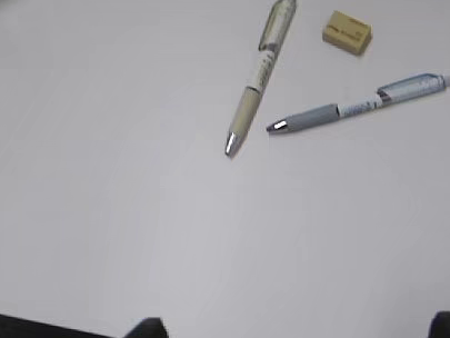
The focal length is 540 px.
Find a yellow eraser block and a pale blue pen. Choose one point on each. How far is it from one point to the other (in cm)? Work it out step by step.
Yellow eraser block: at (345, 31), depth: about 40.4 cm
Pale blue pen: at (415, 87), depth: about 39.8 cm
Gap across the image: about 6.6 cm
Depth gap = 40.4 - 39.8 = 0.6 cm
Straight-line distance = sqrt(gap across the image^2 + depth gap^2) = sqrt(6.6^2 + 0.6^2) = 6.6 cm
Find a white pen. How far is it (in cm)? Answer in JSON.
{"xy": [271, 45], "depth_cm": 40.7}
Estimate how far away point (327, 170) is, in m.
0.395
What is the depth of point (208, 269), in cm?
38.3
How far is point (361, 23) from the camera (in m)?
0.405
